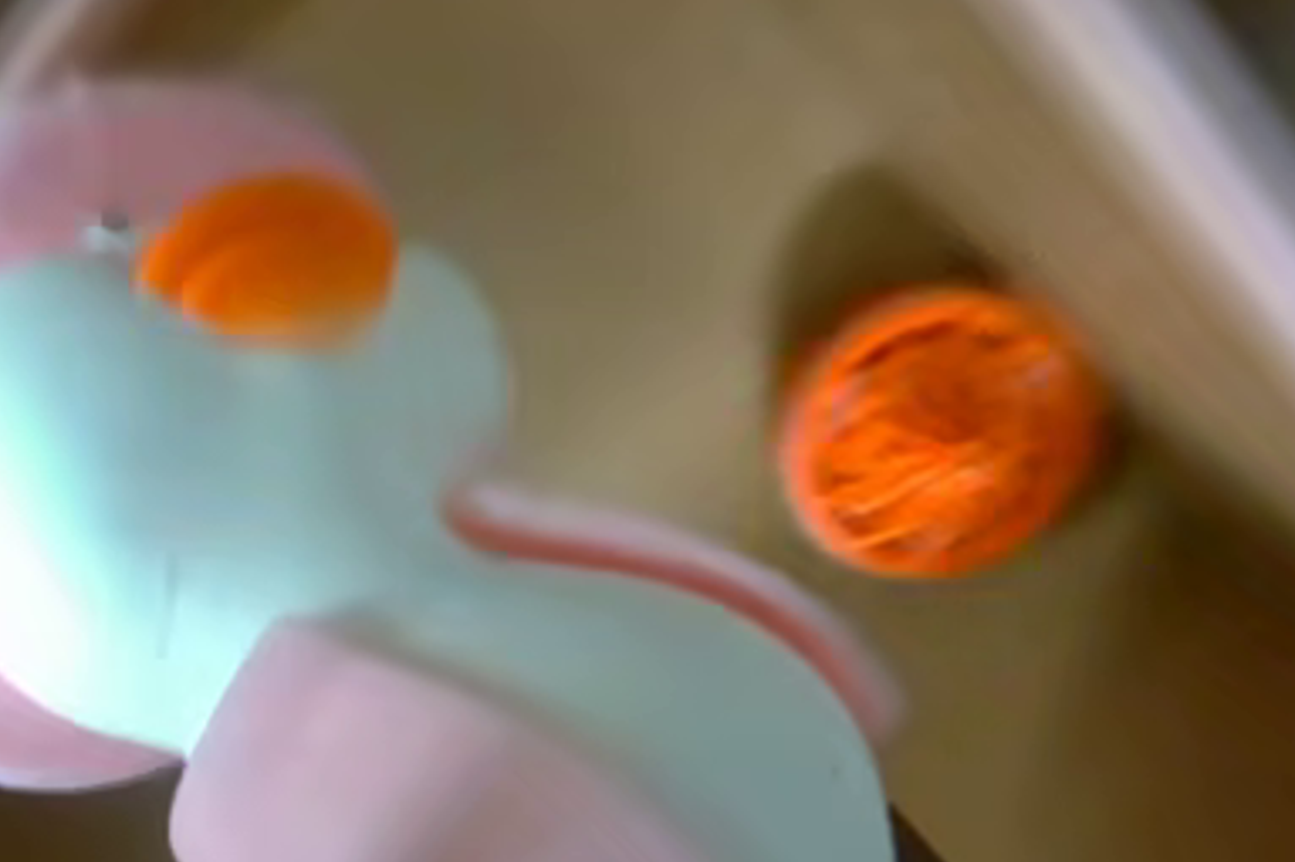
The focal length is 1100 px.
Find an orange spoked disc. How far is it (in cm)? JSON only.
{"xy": [938, 444], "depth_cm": 18.6}
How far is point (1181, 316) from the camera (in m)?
0.20
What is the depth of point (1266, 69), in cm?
18.6
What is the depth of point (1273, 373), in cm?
20.6
